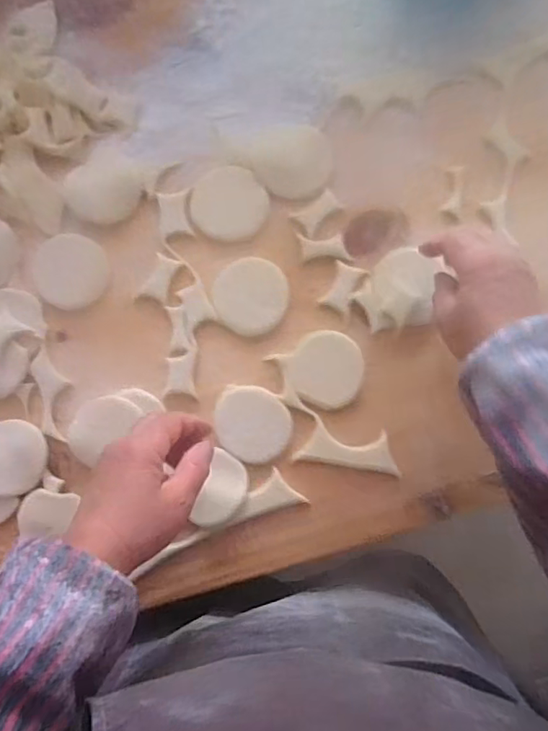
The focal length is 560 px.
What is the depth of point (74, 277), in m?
0.518
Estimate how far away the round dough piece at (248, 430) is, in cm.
50.9
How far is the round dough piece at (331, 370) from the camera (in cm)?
51.4
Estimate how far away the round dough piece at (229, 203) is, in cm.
51.9
